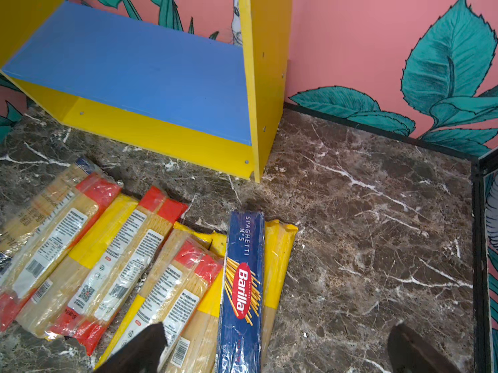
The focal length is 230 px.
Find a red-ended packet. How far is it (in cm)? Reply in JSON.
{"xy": [89, 198], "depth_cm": 44.1}
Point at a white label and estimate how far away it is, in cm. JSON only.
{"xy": [67, 229], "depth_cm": 42.3}
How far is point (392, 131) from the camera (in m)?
0.619
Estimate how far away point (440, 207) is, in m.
0.528
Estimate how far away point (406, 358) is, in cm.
8.1
